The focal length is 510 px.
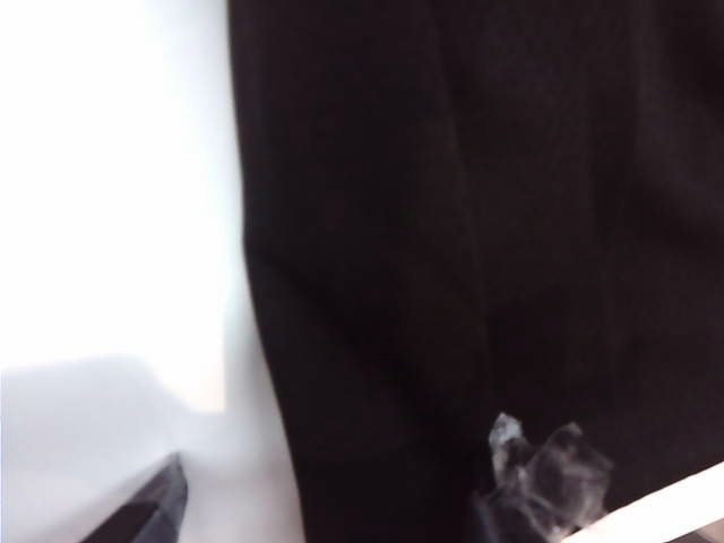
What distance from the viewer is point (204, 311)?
0.351 feet

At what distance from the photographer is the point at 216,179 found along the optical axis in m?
0.101

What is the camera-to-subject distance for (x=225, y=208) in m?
0.103
